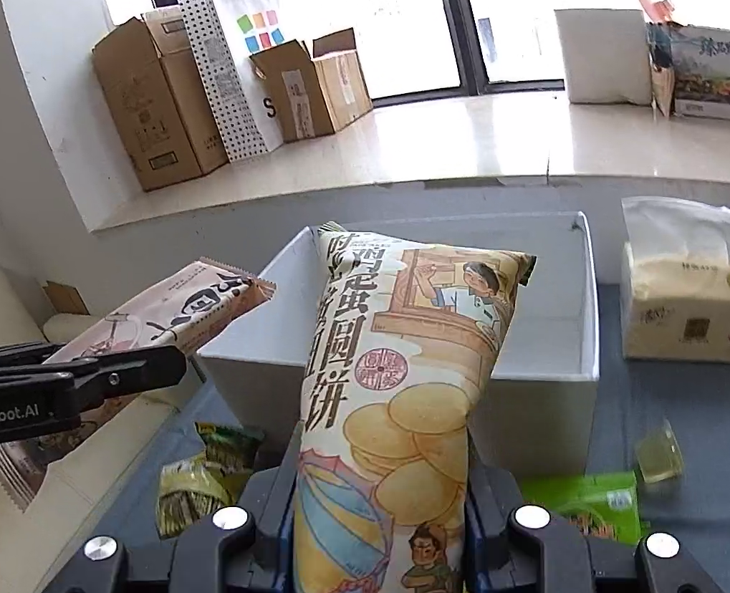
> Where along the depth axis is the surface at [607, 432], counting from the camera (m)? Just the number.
0.300
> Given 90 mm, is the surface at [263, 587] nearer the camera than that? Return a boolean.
True
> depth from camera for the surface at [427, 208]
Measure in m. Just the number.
0.508
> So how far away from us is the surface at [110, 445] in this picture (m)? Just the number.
0.829
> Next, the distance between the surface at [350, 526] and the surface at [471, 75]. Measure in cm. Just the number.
100.4
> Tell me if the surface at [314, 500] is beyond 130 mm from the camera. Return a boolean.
False
